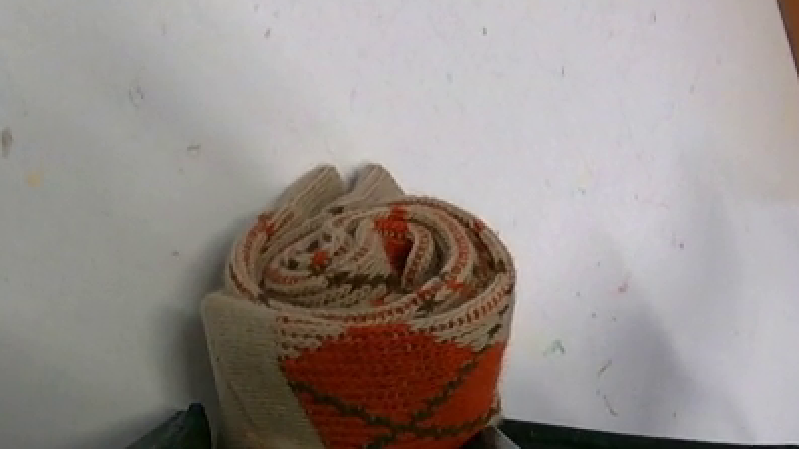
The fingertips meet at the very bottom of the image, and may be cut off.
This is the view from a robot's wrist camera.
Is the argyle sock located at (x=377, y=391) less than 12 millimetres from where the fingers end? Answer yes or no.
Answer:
no
